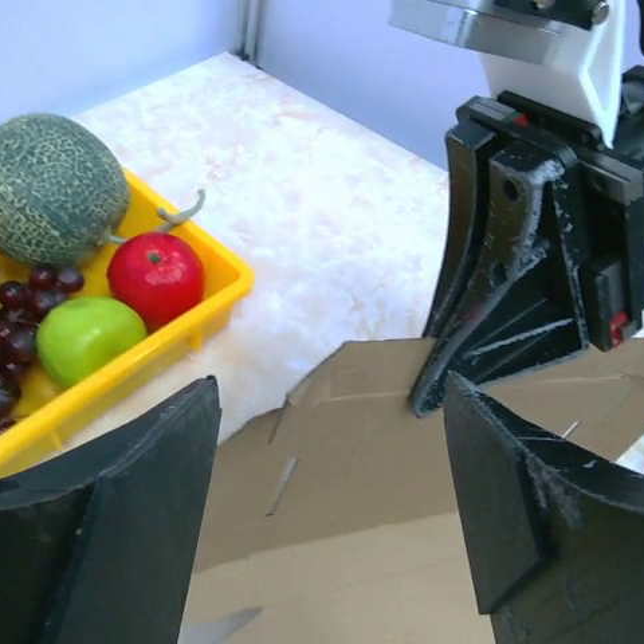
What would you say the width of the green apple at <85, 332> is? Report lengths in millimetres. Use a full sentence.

To grasp the green apple at <85, 332>, the gripper must open about 66 millimetres.

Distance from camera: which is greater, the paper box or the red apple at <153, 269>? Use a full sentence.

Of the paper box and the red apple at <153, 269>, the camera is farther from the red apple.

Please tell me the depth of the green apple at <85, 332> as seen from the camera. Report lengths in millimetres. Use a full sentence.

In this image, the depth of the green apple at <85, 332> is roughly 353 millimetres.

